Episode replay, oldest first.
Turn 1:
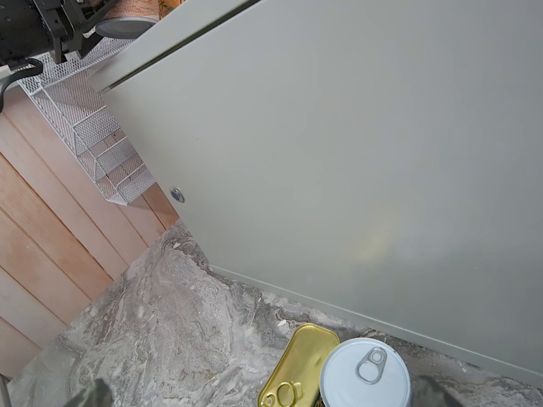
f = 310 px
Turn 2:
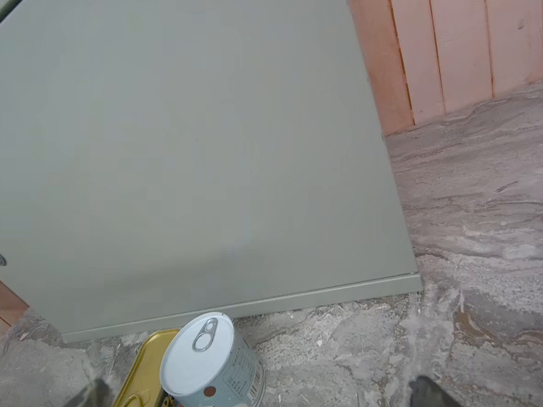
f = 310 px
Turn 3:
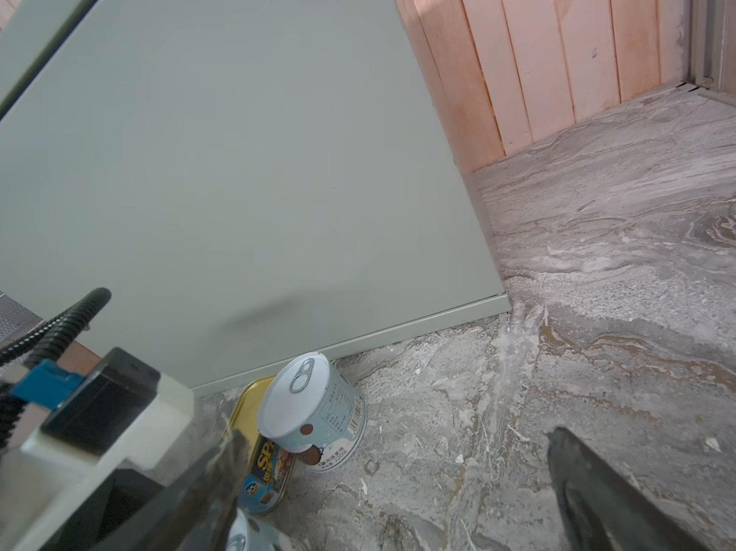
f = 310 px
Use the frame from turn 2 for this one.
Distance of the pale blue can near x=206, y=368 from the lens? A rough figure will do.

~0.25 meters.

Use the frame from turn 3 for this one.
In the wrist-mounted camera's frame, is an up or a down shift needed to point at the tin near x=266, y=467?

Down.

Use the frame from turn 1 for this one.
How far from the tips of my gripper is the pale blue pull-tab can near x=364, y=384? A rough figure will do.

~0.20 meters.

